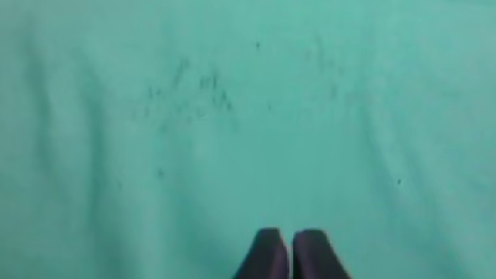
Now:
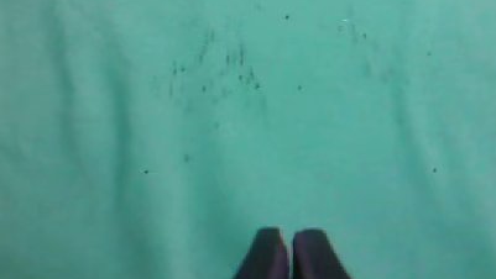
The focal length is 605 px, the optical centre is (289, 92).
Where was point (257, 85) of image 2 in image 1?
[230, 106]
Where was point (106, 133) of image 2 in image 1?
[82, 153]
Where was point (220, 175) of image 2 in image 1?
[194, 190]
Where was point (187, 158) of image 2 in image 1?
[162, 174]
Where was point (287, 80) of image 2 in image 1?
[258, 101]
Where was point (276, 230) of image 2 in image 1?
on the gripper
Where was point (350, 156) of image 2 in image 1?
[319, 169]
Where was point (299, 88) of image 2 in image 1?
[270, 108]
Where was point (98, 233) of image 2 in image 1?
[72, 248]
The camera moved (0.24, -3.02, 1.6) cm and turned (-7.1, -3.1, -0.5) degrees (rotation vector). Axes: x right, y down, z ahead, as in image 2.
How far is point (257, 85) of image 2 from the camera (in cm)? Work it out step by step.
Match in image 1: (230, 106)
Lens distortion: small
Corrected for the turn = (230, 106) rotated by (7.1, 3.1, 0.5) degrees = (263, 31)
Shift in y = 31 − 85 = -54 px
Pixels from centre = 31 − 92 = -61 px
Depth = (focal length × move down − pixels from centre × move ahead) / shift = (605 × (-3.02) − (-61) × 1.6) / (-54) = (-1827.1 − (-97.6)) / (-54) = -1729.5 / (-54) = 32.0 cm
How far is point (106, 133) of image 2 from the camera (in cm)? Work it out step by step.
Match in image 1: (82, 153)
Lens distortion: small
Corrected for the turn = (82, 153) rotated by (7.1, 3.1, 0.5) degrees = (119, 76)
Shift in y = 76 − 133 = -57 px
Pixels from centre = 76 − 92 = -16 px
Depth = (focal length × move down − pixels from centre × move ahead) / shift = (605 × (-3.02) − (-16) × 1.6) / (-57) = (-1827.1 − (-25.6)) / (-57) = -1801.5 / (-57) = 31.6 cm
